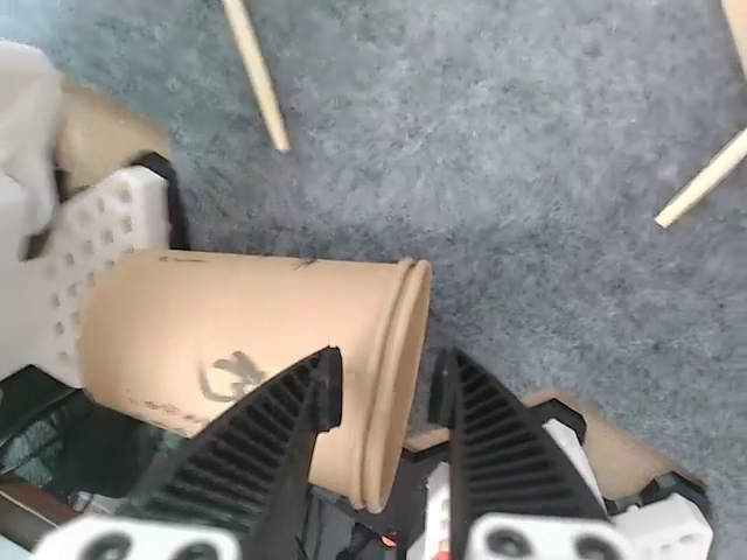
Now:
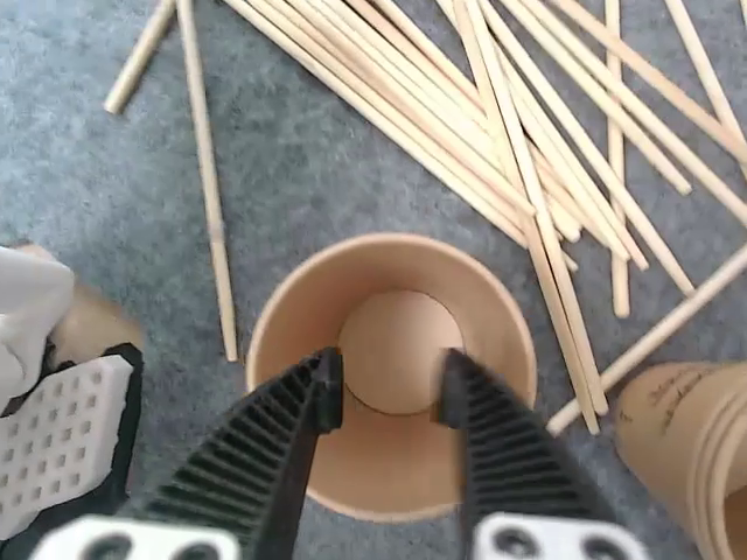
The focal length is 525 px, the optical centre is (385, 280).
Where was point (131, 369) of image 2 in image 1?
[164, 182]
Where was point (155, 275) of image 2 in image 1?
[157, 53]
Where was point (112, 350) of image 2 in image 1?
[134, 162]
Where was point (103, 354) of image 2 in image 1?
[124, 169]
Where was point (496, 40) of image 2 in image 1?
out of view
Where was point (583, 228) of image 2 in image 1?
out of view
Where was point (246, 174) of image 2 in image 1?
out of view
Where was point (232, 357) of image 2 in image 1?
[282, 145]
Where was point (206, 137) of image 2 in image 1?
out of view
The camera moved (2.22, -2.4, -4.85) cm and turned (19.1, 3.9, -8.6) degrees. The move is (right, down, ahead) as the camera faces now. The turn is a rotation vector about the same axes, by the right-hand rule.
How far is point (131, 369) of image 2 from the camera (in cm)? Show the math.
Same point in image 1: (164, 182)
Lens distortion: small
Corrected for the turn = (164, 182) rotated by (-19.1, -3.9, 8.6) degrees = (129, 322)
Shift in y = 322 - 369 = -47 px
Pixels from centre = 322 - 280 = 42 px
Depth = (focal length * move down - pixels from centre * move ahead) / shift = (525 * (-2.4) - 42 * (-4.85)) / (-47) = (-1260 - (-203.7)) / (-47) = -1056.3 / (-47) = 22.5 cm
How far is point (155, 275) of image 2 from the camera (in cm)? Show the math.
Same point in image 1: (157, 53)
Lens distortion: small
Corrected for the turn = (157, 53) rotated by (-19.1, -3.9, 8.6) degrees = (158, 205)
Shift in y = 205 - 275 = -70 px
Pixels from centre = 205 - 280 = -75 px
Depth = (focal length * move down - pixels from centre * move ahead) / shift = (525 * (-2.4) - (-75) * (-4.85)) / (-70) = (-1260 - 363.75) / (-70) = -1623.75 / (-70) = 23.2 cm
